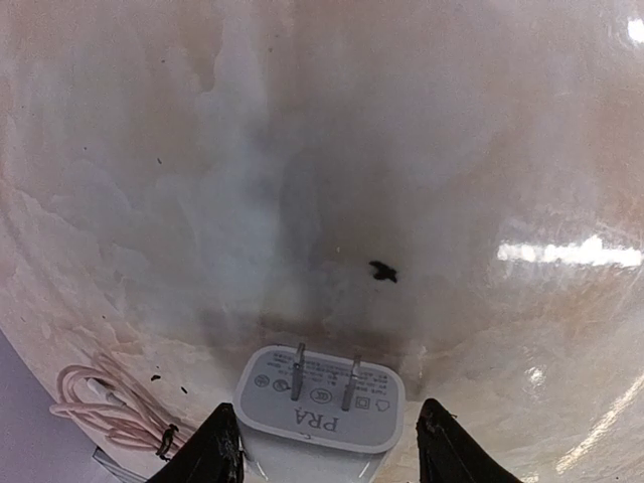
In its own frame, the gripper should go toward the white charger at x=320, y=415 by 0.1 in left and 0.6 in up.
